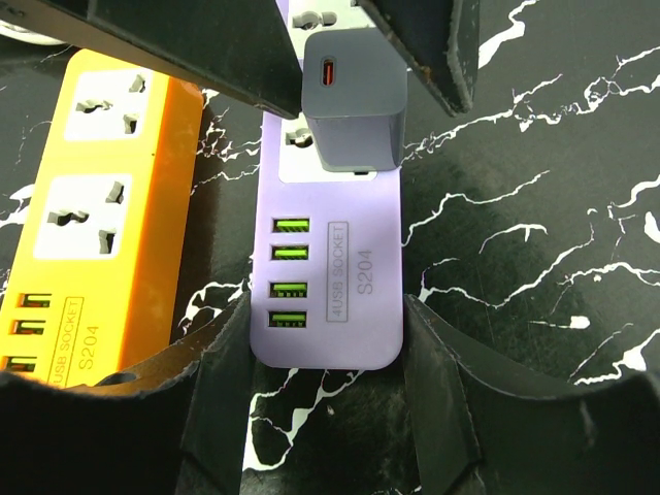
Question: Can you confirm whether the gripper is to the right of the orange power strip @ column 88, row 304?
Answer: Yes

Question: The purple power strip @ column 352, row 306 is fixed in place; which horizontal direction should the orange power strip @ column 88, row 304 be shifted to reach it?
Answer: Right

